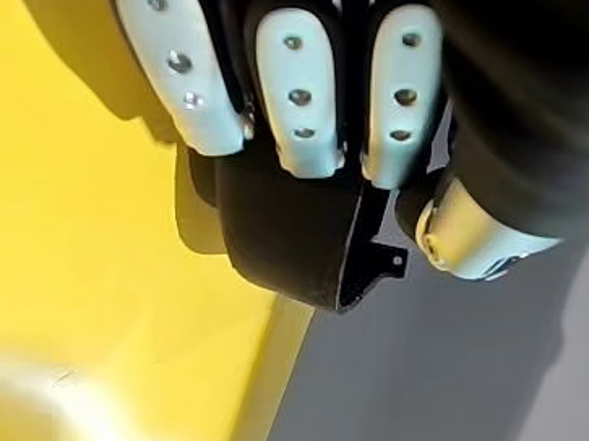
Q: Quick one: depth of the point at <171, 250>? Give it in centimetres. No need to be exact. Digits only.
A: 15
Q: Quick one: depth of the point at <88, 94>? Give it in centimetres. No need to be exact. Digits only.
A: 10
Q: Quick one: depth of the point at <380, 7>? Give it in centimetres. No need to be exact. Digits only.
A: 8
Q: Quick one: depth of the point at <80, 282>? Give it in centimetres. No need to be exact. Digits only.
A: 12
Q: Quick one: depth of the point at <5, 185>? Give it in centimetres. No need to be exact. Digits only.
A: 9
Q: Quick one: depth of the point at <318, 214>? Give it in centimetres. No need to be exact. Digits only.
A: 11
